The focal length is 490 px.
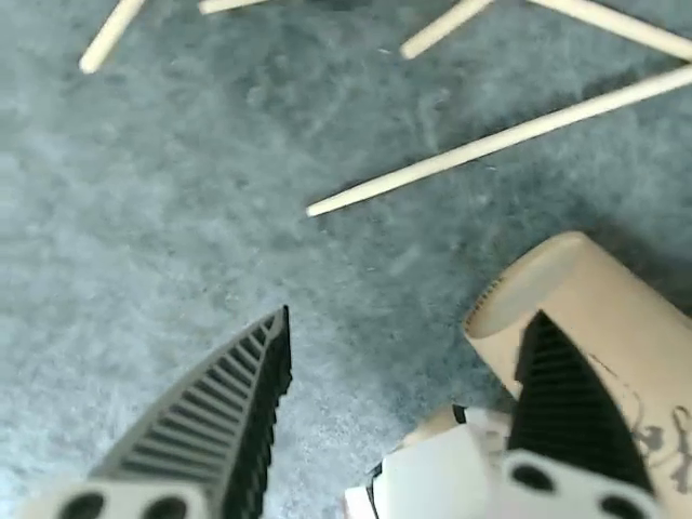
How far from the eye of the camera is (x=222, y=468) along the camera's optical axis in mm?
82

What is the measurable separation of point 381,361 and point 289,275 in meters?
0.054

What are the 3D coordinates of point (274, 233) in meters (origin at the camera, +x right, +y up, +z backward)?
(-0.023, 0.009, -0.182)

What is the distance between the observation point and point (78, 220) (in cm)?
18.1

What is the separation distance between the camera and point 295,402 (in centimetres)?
21.2

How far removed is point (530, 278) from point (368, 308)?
6.1cm

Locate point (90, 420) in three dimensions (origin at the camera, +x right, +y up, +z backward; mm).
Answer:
(-106, -70, -214)

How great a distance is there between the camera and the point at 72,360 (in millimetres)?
203

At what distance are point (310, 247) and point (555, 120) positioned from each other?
0.307 feet

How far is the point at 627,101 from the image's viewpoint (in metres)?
0.157

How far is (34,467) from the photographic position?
0.223 m

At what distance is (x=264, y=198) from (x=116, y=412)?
11.7 cm

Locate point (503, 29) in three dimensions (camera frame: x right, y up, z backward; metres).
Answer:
(0.052, 0.070, -0.153)

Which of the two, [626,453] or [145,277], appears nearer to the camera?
[626,453]

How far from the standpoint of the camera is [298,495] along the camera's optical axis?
0.230 m

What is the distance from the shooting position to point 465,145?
0.167 metres

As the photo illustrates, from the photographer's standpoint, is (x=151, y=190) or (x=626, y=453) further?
(x=151, y=190)

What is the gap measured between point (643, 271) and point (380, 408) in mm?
117

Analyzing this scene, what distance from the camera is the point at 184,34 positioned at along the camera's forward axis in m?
0.154

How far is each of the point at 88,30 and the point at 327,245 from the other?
10.4 cm

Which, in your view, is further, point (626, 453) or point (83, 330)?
point (83, 330)
